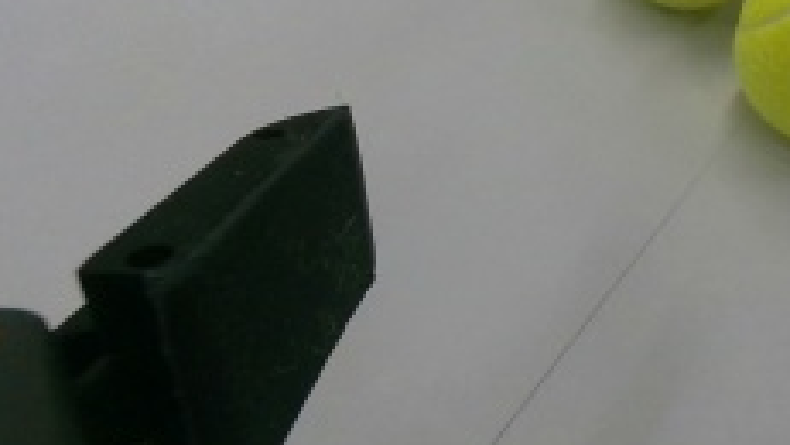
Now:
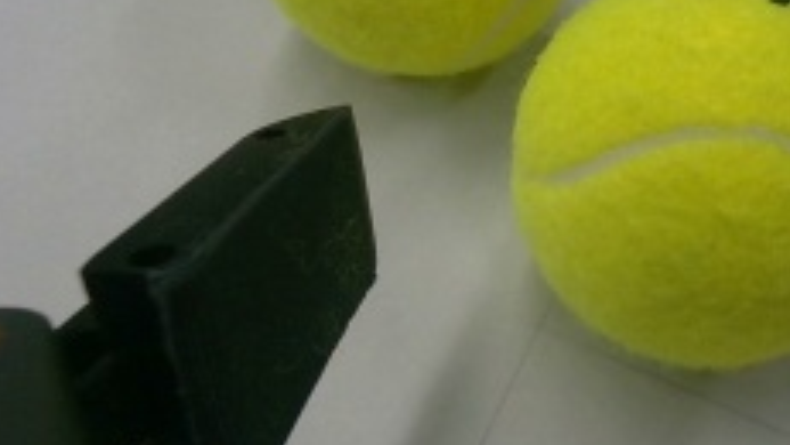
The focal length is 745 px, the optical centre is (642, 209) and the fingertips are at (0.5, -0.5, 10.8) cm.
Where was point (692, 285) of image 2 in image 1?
out of view
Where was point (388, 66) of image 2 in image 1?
out of view
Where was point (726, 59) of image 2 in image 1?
out of view
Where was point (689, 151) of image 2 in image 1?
out of view
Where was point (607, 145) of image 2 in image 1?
out of view
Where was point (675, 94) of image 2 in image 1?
out of view
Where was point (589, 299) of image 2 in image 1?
[774, 83]
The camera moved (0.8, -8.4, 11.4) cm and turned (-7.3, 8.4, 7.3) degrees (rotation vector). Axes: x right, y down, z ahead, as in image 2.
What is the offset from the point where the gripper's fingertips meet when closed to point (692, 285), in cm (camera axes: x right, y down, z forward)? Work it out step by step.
Match in image 1: out of view, so can't triangulate
Depth by eye: about 10.2 cm
Right of the camera = (x - centre x) * depth / focal length = (692 - 642) * 10.2 / 745 = 0.7 cm
Down from the camera = (y - centre y) * depth / focal length = (285 - 209) * 10.2 / 745 = 1.0 cm
From the fingertips = (right, down, depth) - fingertips = (0.7, 1.0, 10.2) - (0.5, -0.5, 10.8) = (0.2, 1.5, -0.6) cm
Between the fingers? maybe
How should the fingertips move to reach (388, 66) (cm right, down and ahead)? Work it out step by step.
Match in image 1: out of view, so can't triangulate
Depth by eye: about 14.5 cm
Right of the camera = (x - centre x) * depth / focal length = (388 - 642) * 14.5 / 745 = -4.9 cm
Down from the camera = (y - centre y) * depth / focal length = (66 - 209) * 14.5 / 745 = -2.8 cm
From the fingertips = (right, down, depth) - fingertips = (-4.9, -2.8, 14.5) - (0.5, -0.5, 10.8) = (-5.4, -2.3, 3.7) cm
Between the fingers? no
